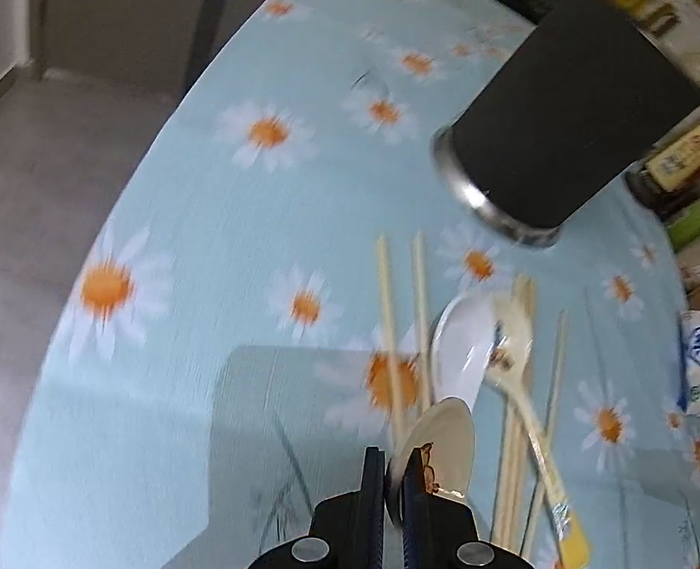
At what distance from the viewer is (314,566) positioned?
71 mm

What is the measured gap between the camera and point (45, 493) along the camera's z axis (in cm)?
12.9

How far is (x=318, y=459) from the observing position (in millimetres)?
176

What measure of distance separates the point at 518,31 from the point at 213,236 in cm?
62.4

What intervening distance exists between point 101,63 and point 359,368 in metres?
1.648

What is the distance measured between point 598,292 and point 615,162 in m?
0.113

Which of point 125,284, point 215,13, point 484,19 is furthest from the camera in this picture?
point 215,13

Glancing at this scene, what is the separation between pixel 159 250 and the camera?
0.649 feet

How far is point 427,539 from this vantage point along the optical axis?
78 millimetres

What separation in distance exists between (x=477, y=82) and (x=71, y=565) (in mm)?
478

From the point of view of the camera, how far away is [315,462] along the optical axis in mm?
175

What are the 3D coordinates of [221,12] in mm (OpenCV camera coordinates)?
(-401, -827, 1178)

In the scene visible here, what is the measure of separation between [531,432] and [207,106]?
0.850 feet

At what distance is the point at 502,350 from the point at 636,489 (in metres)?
0.137

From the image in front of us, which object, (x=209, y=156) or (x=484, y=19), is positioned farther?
(x=484, y=19)

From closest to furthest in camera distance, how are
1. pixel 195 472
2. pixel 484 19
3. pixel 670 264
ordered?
pixel 195 472 < pixel 670 264 < pixel 484 19

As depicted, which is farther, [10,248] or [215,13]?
[215,13]

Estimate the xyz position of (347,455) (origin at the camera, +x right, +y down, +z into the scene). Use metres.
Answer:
(-0.002, 0.070, 0.181)

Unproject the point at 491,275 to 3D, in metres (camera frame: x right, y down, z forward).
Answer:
(0.086, -0.007, 0.273)

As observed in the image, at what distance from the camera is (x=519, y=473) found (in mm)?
203

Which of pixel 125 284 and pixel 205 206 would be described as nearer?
pixel 125 284

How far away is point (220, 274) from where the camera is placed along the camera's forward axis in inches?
8.02

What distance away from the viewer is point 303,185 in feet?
0.823
